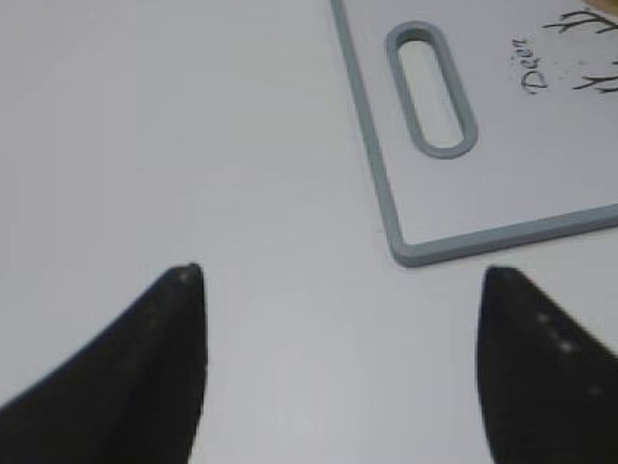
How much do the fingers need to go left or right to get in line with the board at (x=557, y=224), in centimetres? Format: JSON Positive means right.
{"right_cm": 11.9}
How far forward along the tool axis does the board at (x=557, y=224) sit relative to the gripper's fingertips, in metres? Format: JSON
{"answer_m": 0.242}
